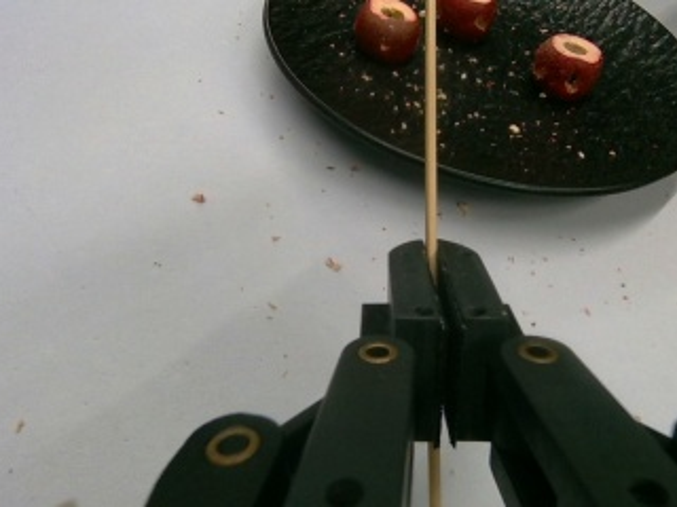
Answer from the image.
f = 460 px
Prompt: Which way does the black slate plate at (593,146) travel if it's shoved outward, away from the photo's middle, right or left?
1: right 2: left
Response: 1: right

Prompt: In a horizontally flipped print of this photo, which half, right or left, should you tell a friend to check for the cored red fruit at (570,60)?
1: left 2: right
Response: 1: left

